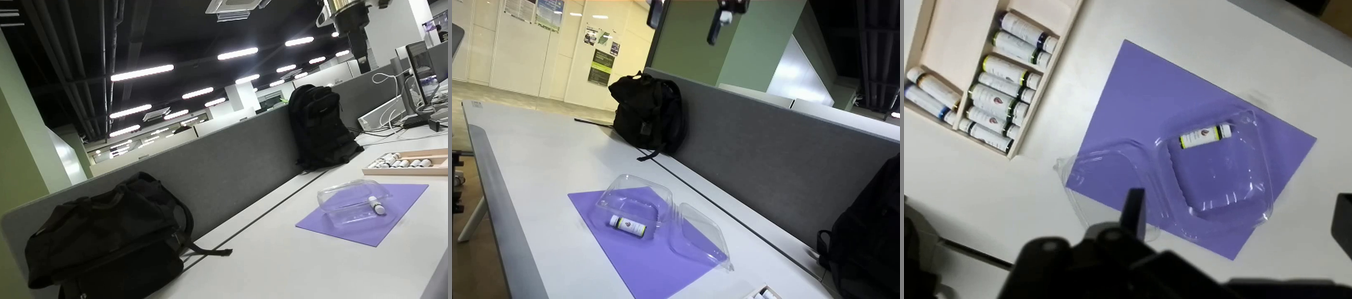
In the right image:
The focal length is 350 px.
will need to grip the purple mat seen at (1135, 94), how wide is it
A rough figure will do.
about 33 centimetres
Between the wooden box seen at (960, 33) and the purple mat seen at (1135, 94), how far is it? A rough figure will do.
about 26 centimetres
